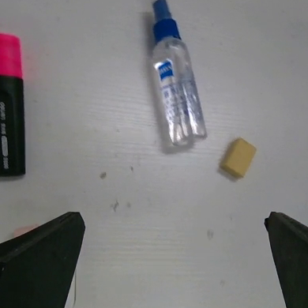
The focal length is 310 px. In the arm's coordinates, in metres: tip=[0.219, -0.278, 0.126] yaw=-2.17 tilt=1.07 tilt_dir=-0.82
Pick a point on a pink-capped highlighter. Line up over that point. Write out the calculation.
Pink-capped highlighter: at (2, 117)
Where the gripper would land: (128, 222)
Gap right in the image ≈ -0.095 m
Gap up in the image ≈ 0.074 m
Image right, in the arm's axes = (cos(yaw), sin(yaw)) = (cos(-2.17), sin(-2.17)) = (-0.564, -0.826)
Image up, in the arm's axes = (-sin(yaw), cos(yaw)) = (0.826, -0.564)
Move = gap right · image right + gap up · image up = -0.095 · (-0.564, -0.826) + 0.074 · (0.826, -0.564) = (0.115, 0.037) m
Target = tip + move = (0.219, -0.278) + (0.115, 0.037) = (0.334, -0.241) m
Distance to move = √(0.115² + 0.037²) = 0.121 m
Lined up already (within 0.02 m)? 0.121 ≥ 0.02, so no
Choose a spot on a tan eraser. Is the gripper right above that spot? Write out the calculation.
Tan eraser: at (237, 157)
Where the gripper would land: (128, 222)
Gap right in the image ≈ 0.098 m
Gap up in the image ≈ 0.060 m
Image right, in the arm's axes = (cos(yaw), sin(yaw)) = (cos(-2.17), sin(-2.17)) = (-0.564, -0.826)
Image up, in the arm's axes = (-sin(yaw), cos(yaw)) = (0.826, -0.564)
Move = gap right · image right + gap up · image up = 0.098 · (-0.564, -0.826) + 0.060 · (0.826, -0.564) = (-0.006, -0.115) m
Target = tip + move = (0.219, -0.278) + (-0.006, -0.115) = (0.213, -0.393) m
Distance to move = √((-0.006)² + (-0.115)²) = 0.115 m
Lined up (within 0.02 m)? 0.115 ≥ 0.02, so no
